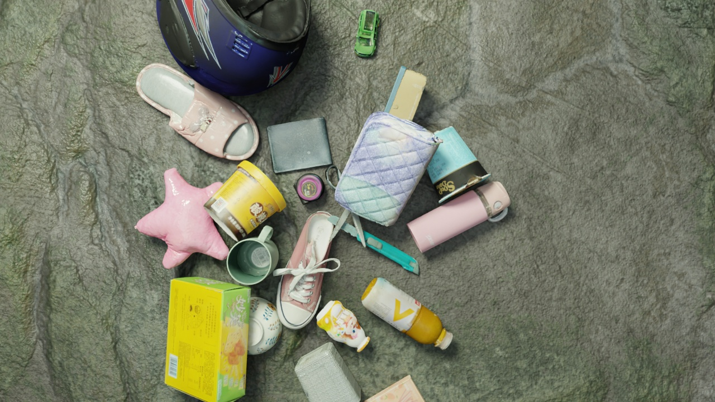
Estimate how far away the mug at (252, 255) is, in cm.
98.1
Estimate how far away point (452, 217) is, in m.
0.971
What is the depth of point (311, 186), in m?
0.993
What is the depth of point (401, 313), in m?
0.967
